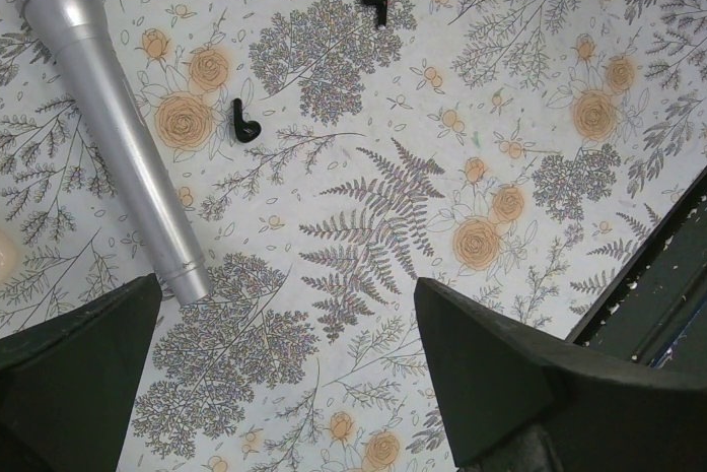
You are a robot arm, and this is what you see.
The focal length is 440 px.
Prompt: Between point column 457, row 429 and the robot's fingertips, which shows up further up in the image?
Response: the robot's fingertips

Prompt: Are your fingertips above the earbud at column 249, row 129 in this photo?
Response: no

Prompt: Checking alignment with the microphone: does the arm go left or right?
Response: left

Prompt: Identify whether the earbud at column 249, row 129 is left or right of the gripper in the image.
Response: left

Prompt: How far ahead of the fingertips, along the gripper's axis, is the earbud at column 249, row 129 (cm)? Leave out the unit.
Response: 16.7

